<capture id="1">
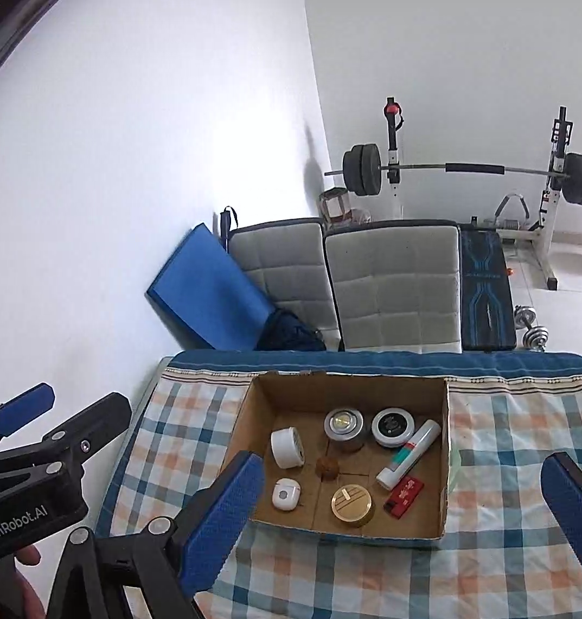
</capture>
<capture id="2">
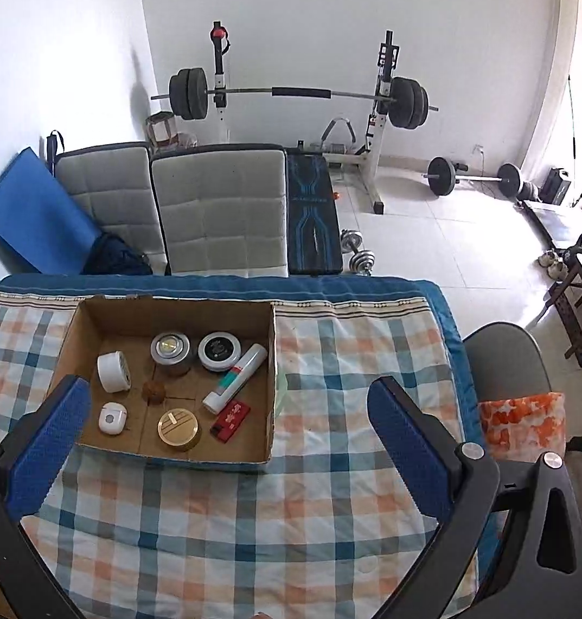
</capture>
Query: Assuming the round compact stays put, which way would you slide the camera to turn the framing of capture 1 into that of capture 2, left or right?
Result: right
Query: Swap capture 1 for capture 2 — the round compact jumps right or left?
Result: left
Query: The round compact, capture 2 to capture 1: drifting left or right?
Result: right
